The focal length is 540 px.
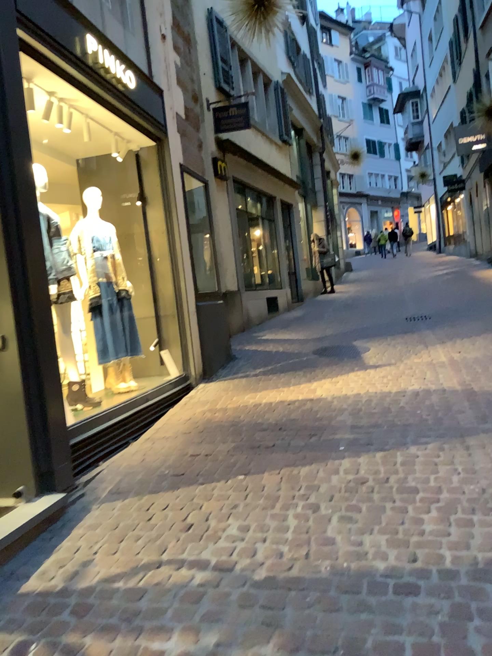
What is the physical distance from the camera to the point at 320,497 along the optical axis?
2.86 meters

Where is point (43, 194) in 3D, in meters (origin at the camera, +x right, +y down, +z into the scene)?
(-1.46, -0.92, 3.95)

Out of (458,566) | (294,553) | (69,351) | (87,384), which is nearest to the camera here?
(458,566)

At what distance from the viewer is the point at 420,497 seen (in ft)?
8.89

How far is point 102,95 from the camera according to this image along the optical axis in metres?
4.52

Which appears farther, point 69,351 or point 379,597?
point 69,351

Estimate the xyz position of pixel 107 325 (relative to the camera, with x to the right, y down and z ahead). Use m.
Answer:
(-1.25, 0.04, 4.97)

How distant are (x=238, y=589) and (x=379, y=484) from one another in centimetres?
110

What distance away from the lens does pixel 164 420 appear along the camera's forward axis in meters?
4.45

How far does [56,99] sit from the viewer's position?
13.7 ft

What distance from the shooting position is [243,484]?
3.12m

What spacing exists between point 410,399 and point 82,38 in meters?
3.72

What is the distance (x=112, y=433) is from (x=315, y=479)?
65.6 inches

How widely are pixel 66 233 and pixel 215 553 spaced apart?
9.31ft

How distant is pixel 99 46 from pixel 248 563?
402cm

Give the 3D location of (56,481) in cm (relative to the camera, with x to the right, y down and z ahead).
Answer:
(-110, 94, 317)

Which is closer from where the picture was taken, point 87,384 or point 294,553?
point 294,553

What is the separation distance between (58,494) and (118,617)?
1.23 metres

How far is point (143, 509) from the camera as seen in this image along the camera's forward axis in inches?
115

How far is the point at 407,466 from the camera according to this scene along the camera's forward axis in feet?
10.1

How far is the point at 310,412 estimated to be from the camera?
4297 mm

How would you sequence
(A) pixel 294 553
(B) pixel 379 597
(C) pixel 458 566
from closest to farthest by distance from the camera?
1. (B) pixel 379 597
2. (C) pixel 458 566
3. (A) pixel 294 553
